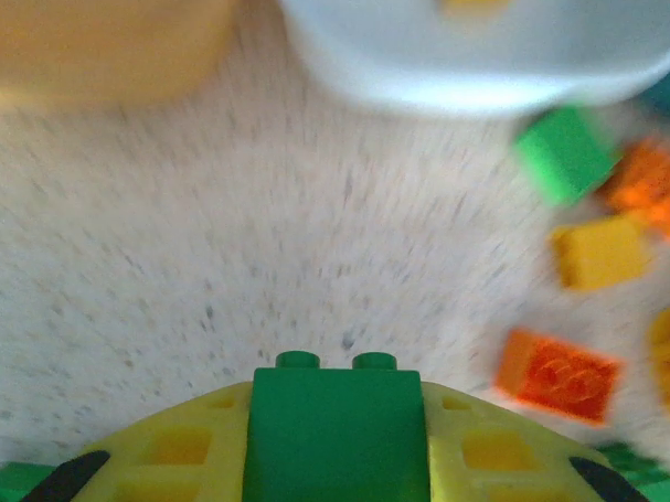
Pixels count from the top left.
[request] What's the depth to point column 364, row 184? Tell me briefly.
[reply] 7.9 inches.
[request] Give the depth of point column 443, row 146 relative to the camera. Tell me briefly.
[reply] I'd say 8.1 inches.
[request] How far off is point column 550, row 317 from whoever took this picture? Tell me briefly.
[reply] 8.5 inches.
